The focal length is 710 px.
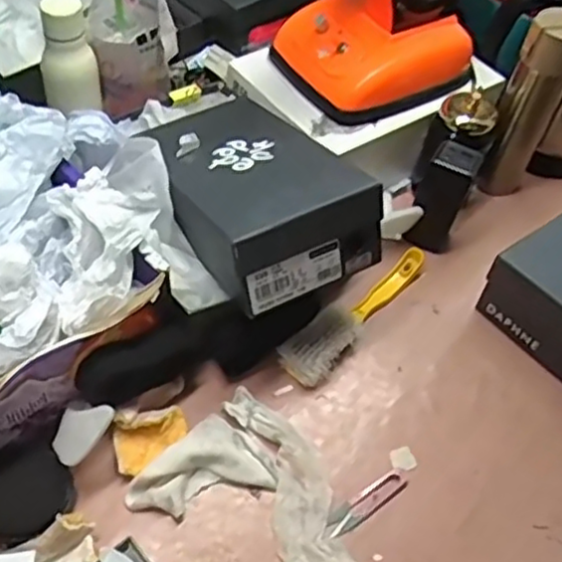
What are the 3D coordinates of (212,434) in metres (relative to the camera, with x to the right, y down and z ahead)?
(-0.070, 0.156, 0.709)

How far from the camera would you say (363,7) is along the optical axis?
90.0cm

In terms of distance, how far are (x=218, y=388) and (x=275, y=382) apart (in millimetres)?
66

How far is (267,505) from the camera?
2.252 ft

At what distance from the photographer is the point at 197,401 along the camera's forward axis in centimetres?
75.0

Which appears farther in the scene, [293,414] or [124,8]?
[124,8]

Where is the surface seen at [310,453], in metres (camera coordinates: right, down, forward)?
(0.030, 0.178, 0.727)

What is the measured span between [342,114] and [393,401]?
35.1 cm

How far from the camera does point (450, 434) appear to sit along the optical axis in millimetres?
755

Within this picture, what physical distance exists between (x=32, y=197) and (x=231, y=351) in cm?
26.3

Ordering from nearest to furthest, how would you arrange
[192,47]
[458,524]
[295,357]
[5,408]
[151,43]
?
[5,408]
[458,524]
[295,357]
[151,43]
[192,47]

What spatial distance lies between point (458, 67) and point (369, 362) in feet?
1.374

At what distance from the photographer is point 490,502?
2.345 ft

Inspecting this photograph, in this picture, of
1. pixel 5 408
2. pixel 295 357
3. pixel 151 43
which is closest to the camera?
pixel 5 408

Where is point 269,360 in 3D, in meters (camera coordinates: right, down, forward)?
(-0.014, 0.088, 0.779)

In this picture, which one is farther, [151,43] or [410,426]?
[151,43]

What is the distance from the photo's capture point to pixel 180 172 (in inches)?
29.46

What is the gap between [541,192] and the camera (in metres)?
1.015

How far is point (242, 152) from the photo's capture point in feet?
2.509

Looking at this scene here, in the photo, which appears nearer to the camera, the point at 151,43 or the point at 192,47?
the point at 151,43

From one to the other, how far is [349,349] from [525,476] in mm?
223

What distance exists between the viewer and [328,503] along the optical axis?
2.270 feet

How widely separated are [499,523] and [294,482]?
0.203 meters
